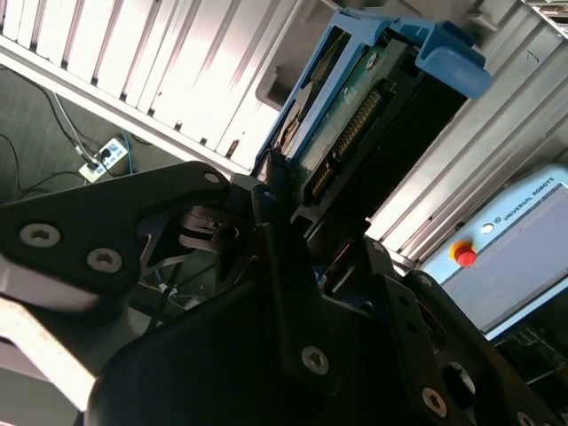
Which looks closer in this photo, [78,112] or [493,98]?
[493,98]

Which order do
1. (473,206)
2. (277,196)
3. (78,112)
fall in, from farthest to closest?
(78,112), (473,206), (277,196)

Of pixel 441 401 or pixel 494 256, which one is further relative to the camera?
pixel 494 256

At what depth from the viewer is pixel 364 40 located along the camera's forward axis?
13.3cm

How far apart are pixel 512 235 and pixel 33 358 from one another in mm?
600

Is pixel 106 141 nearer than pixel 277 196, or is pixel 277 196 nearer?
pixel 277 196

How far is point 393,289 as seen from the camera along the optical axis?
0.099 meters

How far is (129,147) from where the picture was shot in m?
1.393

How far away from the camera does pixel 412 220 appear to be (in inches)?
21.90

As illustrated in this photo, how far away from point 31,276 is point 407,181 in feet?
1.695

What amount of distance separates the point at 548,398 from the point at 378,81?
257.7cm

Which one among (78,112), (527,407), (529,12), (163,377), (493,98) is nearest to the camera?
(163,377)

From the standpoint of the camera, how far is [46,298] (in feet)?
0.208

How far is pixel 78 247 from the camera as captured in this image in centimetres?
6.8

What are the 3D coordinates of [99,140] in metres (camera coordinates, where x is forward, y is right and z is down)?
(1.393, -0.727, -0.282)

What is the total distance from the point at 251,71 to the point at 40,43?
0.270 metres

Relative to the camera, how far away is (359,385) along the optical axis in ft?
0.234

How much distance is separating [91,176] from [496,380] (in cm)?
160.2

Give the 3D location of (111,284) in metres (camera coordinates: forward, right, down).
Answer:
(0.065, -0.032, 0.014)

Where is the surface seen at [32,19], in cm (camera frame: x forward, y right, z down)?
(42.7, -30.7, -23.6)

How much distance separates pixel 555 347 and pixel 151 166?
6.993 feet

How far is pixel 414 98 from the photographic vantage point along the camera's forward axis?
99 mm

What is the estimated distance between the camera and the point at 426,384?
72 mm
